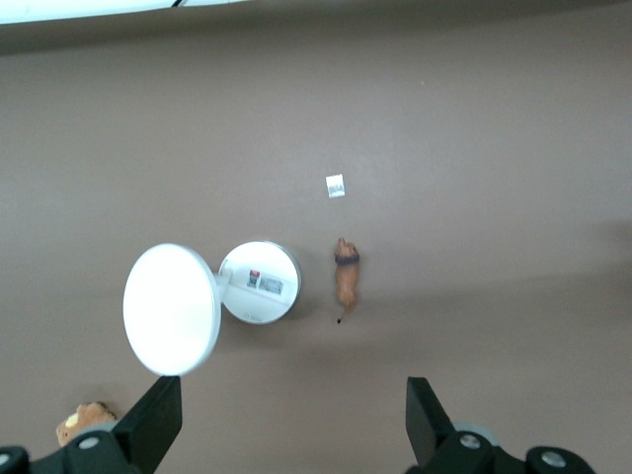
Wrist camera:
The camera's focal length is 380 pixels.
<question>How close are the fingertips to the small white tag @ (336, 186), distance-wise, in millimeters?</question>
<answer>About 427 mm</answer>
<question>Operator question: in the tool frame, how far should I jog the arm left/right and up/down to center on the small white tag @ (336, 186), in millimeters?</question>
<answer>35 mm right; 108 mm up</answer>
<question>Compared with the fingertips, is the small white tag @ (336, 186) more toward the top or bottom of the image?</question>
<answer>Top</answer>
